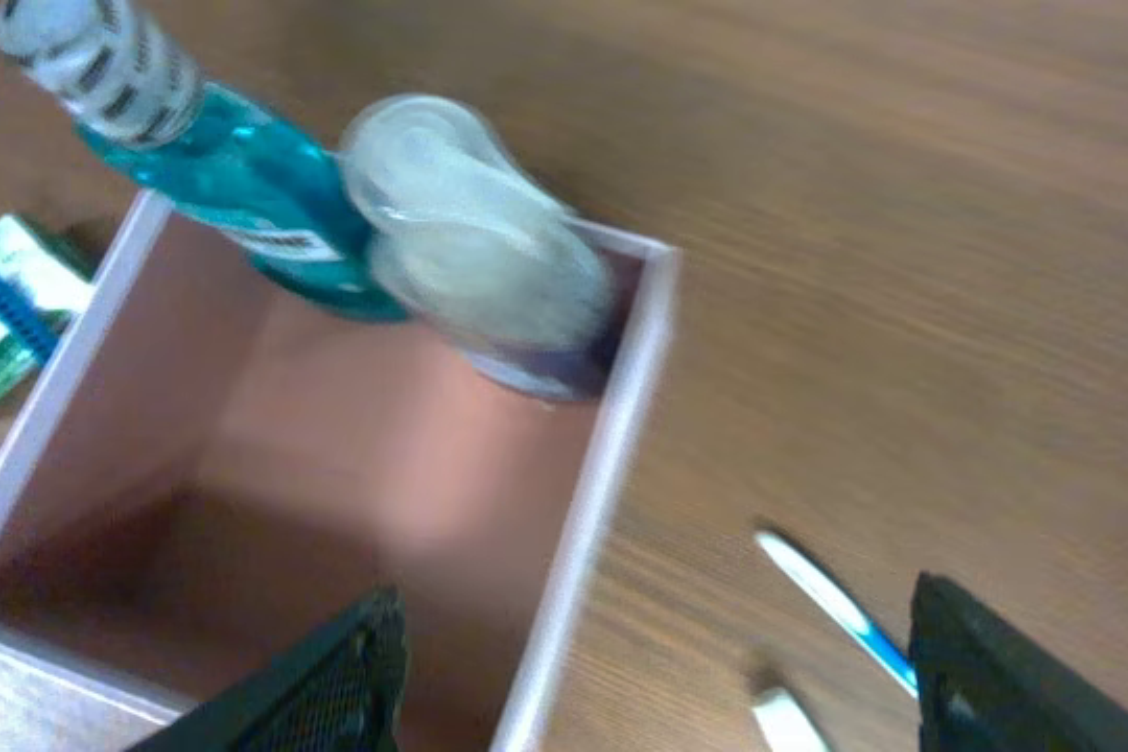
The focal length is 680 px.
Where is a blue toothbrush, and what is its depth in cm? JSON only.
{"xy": [799, 567], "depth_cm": 29.1}
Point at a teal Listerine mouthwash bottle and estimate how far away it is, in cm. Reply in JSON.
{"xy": [172, 128], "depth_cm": 18.7}
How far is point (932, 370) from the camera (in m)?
0.31
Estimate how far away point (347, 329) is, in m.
0.33
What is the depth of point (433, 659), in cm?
28.8
